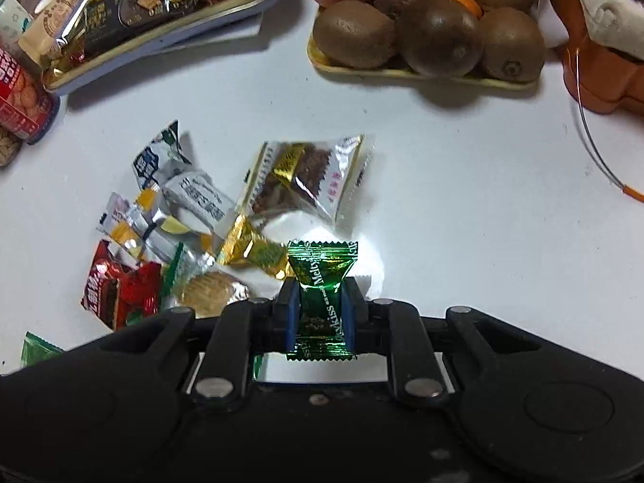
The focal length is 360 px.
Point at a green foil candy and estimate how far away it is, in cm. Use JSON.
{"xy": [321, 267], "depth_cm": 14.8}
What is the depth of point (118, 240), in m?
0.232
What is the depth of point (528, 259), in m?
0.199
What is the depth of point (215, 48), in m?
0.316
